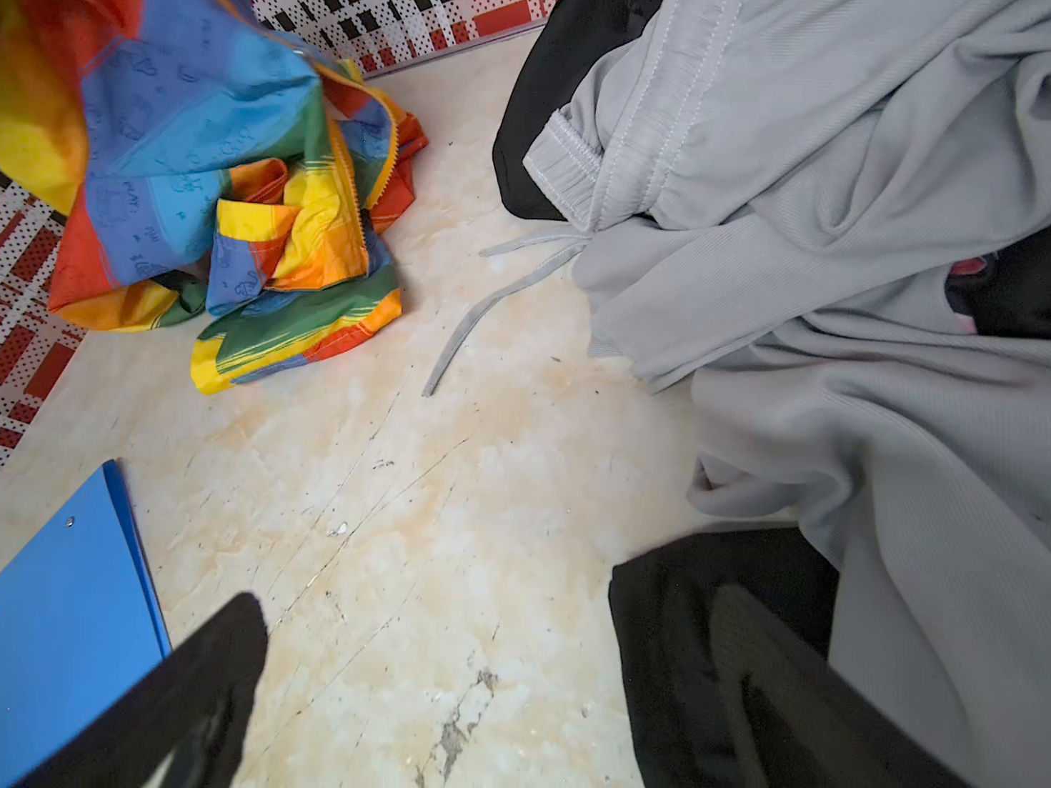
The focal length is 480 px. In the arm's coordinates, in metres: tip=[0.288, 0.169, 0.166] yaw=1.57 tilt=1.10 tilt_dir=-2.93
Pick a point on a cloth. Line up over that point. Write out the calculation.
Cloth: at (664, 584)
Where the gripper would land: (623, 660)
Gap right in the image ≈ 0.023 m
Gap up in the image ≈ 0.026 m
Image right, in the arm's axes = (cos(yaw), sin(yaw)) = (cos(1.57), sin(1.57)) = (0.001, 1.000)
Image up, in the arm's axes = (-sin(yaw), cos(yaw)) = (-1.000, 0.001)
Move = gap right * image right + gap up * image up = 0.023 * (0.001, 1.000) + 0.026 * (-1.000, 0.001) = (-0.026, 0.023) m
Goal = tip + move = (0.288, 0.169) + (-0.026, 0.023) = (0.262, 0.192) m
Length of the move = sqrt((-0.026)^2 + 0.023^2) = 0.035 m
Already lined up (within 0.02 m)? 0.035 >= 0.02, so no
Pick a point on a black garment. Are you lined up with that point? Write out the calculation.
Black garment: at (607, 6)
Where the gripper would land: (623, 660)
Gap right in the image ≈ 0.060 m (as if seen from straight overhead; perspective puts the point's pixel left of the landing spot)
Gap up in the image ≈ 0.355 m
Image right, in the arm's axes = (cos(yaw), sin(yaw)) = (cos(1.57), sin(1.57)) = (0.001, 1.000)
Image up, in the arm's axes = (-sin(yaw), cos(yaw)) = (-1.000, 0.001)
Move = gap right * image right + gap up * image up = 0.060 * (0.001, 1.000) + 0.355 * (-1.000, 0.001) = (-0.355, 0.060) m
Goal = tip + move = (0.288, 0.169) + (-0.355, 0.060) = (-0.067, 0.229) m
Length of the move = sqrt((-0.355)^2 + 0.060^2) = 0.360 m
Lined up (within 0.02 m)? 0.360 >= 0.02, so no
